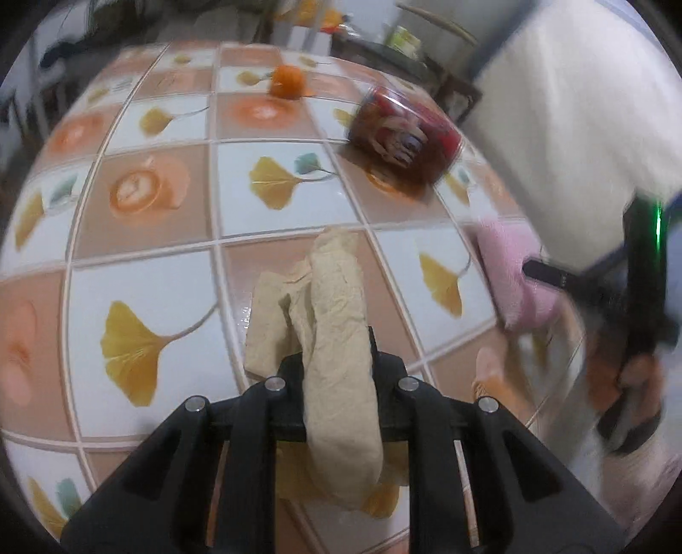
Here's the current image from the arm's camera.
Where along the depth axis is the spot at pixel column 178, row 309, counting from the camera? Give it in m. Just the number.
0.113
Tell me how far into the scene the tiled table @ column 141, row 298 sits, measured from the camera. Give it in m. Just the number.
0.106
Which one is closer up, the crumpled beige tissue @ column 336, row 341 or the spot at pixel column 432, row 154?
crumpled beige tissue @ column 336, row 341
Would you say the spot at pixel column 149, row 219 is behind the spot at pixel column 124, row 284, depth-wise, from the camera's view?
Yes.
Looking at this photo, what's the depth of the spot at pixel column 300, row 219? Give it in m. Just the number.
0.168
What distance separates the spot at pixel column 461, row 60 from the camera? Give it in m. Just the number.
1.292
